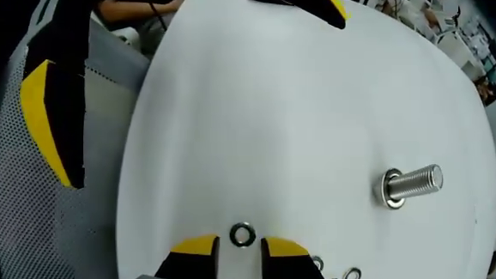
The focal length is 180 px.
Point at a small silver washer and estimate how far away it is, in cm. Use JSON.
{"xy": [243, 235], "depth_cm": 12.6}
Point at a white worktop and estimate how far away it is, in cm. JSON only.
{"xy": [234, 104], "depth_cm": 15.6}
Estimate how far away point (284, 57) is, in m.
0.168
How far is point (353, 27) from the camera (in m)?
0.180
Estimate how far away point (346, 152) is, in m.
0.135
